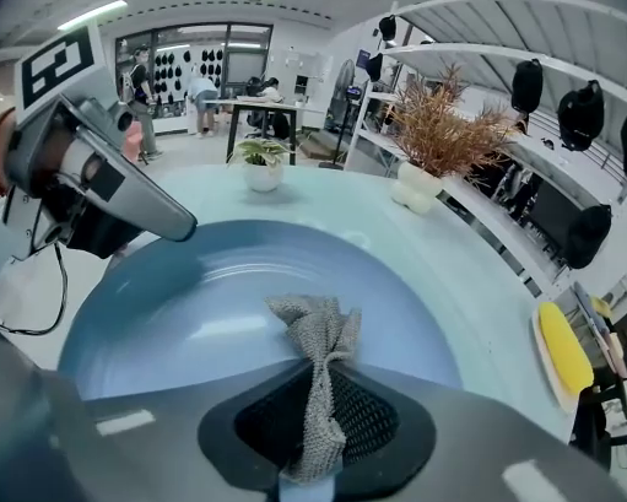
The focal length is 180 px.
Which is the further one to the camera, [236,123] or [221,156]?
[221,156]

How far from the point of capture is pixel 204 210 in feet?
0.73

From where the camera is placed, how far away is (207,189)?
26.3cm

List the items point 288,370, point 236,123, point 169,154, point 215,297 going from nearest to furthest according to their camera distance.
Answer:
point 288,370 < point 215,297 < point 236,123 < point 169,154

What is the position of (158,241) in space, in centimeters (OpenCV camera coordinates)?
(-11.9, -0.9, 12.0)

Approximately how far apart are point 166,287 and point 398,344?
0.19 m

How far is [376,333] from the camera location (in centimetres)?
13.5

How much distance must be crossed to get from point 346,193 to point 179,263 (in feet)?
0.92

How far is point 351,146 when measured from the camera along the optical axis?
180.6 cm

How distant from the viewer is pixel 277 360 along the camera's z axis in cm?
11.4

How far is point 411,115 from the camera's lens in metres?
0.26

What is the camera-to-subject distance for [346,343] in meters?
0.10

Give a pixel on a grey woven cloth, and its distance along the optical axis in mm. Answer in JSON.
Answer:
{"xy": [317, 371], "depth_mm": 92}

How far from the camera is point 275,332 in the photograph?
128 millimetres

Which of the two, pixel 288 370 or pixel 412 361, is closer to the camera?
pixel 288 370

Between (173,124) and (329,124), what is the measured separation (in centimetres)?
339.6

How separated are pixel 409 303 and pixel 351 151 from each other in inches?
80.94

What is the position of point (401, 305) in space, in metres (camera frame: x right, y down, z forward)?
(0.072, 0.043, 0.136)
